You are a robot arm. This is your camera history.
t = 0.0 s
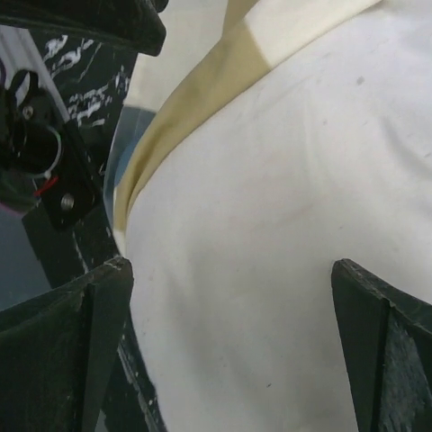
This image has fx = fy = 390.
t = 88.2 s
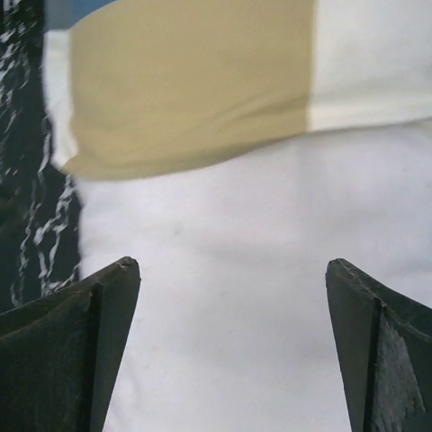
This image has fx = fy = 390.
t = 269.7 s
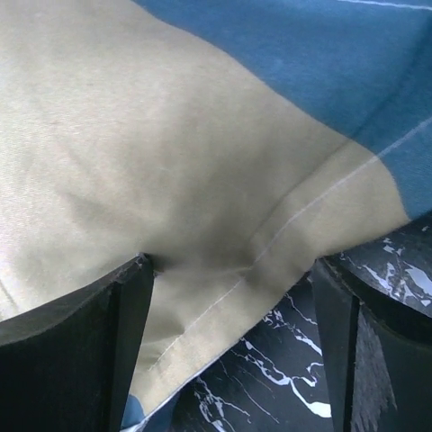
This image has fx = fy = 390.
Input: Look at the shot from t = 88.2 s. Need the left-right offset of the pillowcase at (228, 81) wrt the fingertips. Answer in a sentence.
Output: The lateral move that lines the hand up with the pillowcase at (228, 81) is 0.2 centimeters left.
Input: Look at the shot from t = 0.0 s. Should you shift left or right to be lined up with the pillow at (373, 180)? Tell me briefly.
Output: Measured against the claw, the pillow at (373, 180) lies right.
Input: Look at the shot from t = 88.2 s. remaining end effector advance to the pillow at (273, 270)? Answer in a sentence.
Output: Ignoring sideways offset, the pillow at (273, 270) is ahead of the fingertips along the tool axis by 4.4 centimeters.
